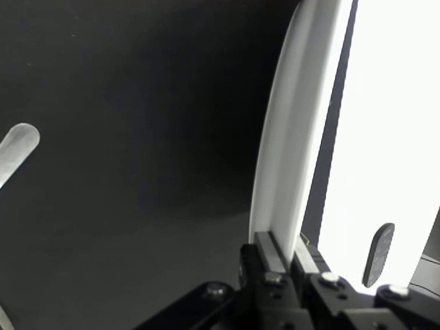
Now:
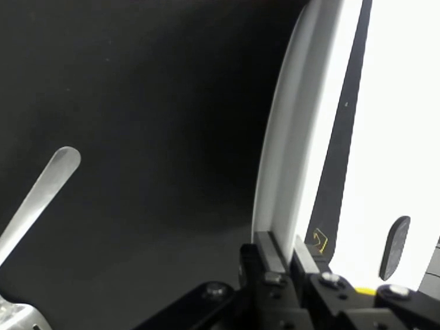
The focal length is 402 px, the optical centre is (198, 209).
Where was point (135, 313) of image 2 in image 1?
[102, 307]
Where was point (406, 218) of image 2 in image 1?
[391, 225]
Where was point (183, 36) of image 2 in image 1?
[157, 17]
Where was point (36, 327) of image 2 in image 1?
out of view
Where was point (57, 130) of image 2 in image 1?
[19, 109]
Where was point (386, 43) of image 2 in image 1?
[372, 44]
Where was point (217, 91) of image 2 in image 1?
[193, 78]
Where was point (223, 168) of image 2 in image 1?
[199, 160]
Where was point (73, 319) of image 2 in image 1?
[33, 310]
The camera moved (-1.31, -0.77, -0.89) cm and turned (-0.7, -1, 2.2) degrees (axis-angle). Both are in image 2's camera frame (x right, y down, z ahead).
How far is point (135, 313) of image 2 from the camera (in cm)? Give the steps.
In image 1: (102, 307)
Lens distortion: small
With the camera's turn undone = (102, 307) rotated by (0.7, 1, -2.2) degrees = (113, 305)
Parallax in x = 113 - 135 = -22 px
Pixels from centre = 113 - 198 = -85 px
Depth = (focal length * move right - pixels from centre * move ahead) / parallax = (402 * (-1.31) - (-85) * (-0.89)) / (-22) = (-526.62 - 75.65) / (-22) = -602.27 / (-22) = 27.4 cm
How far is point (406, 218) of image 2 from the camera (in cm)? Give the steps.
In image 1: (391, 225)
Lens distortion: small
With the camera's turn undone = (391, 225) rotated by (0.7, 1, -2.2) degrees = (400, 213)
Parallax in x = 400 - 406 = -6 px, too small to triangulate
Estimated depth ~ 57.4 cm
